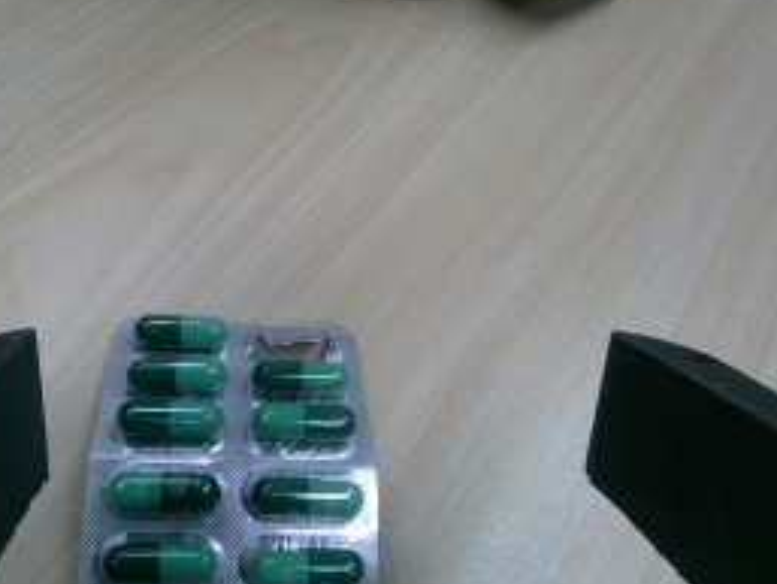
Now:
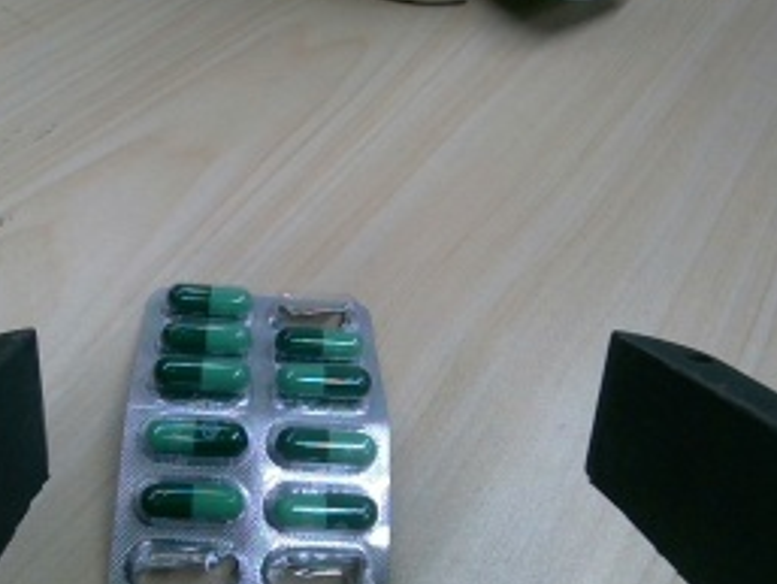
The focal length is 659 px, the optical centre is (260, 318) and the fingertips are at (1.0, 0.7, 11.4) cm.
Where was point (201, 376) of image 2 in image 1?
[168, 422]
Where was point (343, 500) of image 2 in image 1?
[326, 557]
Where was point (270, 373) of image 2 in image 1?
[247, 413]
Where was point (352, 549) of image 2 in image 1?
out of view
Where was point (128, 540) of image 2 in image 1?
out of view
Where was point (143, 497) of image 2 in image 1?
[107, 560]
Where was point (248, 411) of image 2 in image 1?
[222, 458]
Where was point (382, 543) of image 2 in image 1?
out of view
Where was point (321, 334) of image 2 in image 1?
[301, 368]
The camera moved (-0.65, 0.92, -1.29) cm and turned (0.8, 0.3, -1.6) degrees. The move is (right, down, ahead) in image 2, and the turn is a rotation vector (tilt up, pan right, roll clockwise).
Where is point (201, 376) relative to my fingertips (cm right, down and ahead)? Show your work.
In image 1: (168, 422)
Lens distortion: small
With the camera's turn undone = (168, 422) rotated by (-0.8, -0.3, 1.6) degrees = (161, 429)
Parallax in y = 429 - 376 = 53 px
Pixels from centre = 429 - 318 = 111 px
Depth = (focal length × move down - pixels from centre × move ahead) / parallax = (659 × 0.92 - 111 × (-1.29)) / 53 = (606.28 - (-143.19)) / 53 = 749.47 / 53 = 14.1 cm
Right of the camera = (x - centre x) × depth / focal length = (201 - 260) × 14.1 / 659 = -1.3 cm
Down from the camera = (y - centre y) × depth / focal length = (376 - 318) × 14.1 / 659 = 1.2 cm
Offset = (right, down, depth) - fingertips = (-1.3, 1.2, 14.1) - (1.0, 0.7, 11.4) = (-2.3, 0.5, 2.7) cm
Would the fingertips close on that exact spot? no
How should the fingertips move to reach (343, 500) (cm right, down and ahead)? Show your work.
In image 1: (326, 557)
Lens distortion: small
With the camera's turn undone = (326, 557) rotated by (-0.8, -0.3, 1.6) degrees = (316, 569)
Parallax in y = 569 - 500 = 69 px
Pixels from centre = 569 - 318 = 251 px
Depth = (focal length × move down - pixels from centre × move ahead) / parallax = (659 × 0.92 - 251 × (-1.29)) / 69 = (606.28 - (-323.79)) / 69 = 930.07 / 69 = 13.5 cm
Right of the camera = (x - centre x) × depth / focal length = (343 - 260) × 13.5 / 659 = 1.7 cm
Down from the camera = (y - centre y) × depth / focal length = (500 - 318) × 13.5 / 659 = 3.7 cm
Offset = (right, down, depth) - fingertips = (1.7, 3.7, 13.5) - (1.0, 0.7, 11.4) = (0.7, 3.0, 2.1) cm
Would the fingertips close on that exact spot? no
